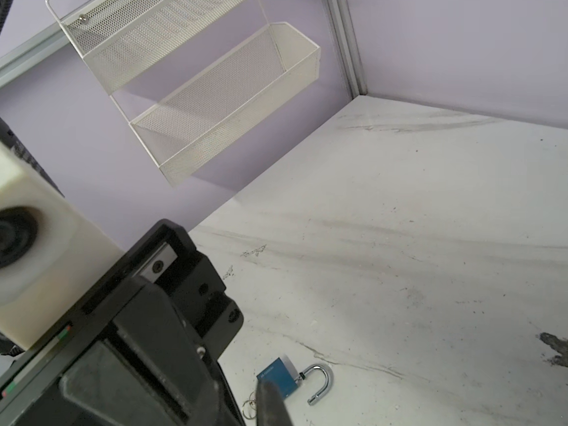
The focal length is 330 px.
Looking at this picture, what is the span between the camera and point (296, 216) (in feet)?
1.906

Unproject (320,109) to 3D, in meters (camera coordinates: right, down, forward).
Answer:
(0.078, -0.225, 0.793)

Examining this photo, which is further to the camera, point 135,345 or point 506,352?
point 506,352

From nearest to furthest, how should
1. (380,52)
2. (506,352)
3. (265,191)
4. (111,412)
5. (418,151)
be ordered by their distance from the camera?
(111,412)
(506,352)
(418,151)
(265,191)
(380,52)

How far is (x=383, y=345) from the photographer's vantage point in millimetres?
383

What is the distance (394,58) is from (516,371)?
56.2 cm

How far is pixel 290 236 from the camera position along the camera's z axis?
0.554 metres

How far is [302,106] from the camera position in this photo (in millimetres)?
766

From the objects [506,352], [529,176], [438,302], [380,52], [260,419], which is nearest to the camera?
[260,419]

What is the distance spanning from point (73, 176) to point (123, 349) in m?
0.564

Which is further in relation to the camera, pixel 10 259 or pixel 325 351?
pixel 325 351

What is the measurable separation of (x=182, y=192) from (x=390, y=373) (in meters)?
0.495

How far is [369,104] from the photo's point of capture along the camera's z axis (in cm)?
74.7

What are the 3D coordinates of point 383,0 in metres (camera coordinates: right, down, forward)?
(0.178, -0.368, 0.642)

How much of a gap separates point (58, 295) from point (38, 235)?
0.116 ft

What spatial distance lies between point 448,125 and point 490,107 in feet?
0.248

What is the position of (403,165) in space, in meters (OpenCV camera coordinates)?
(0.188, -0.072, 0.572)

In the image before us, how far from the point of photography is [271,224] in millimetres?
592

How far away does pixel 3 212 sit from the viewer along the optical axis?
0.072 meters

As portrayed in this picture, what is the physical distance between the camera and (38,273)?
0.089 m

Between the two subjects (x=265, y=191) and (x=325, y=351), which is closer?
(x=325, y=351)

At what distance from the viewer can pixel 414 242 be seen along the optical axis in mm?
462

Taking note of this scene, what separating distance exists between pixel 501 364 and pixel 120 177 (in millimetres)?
609
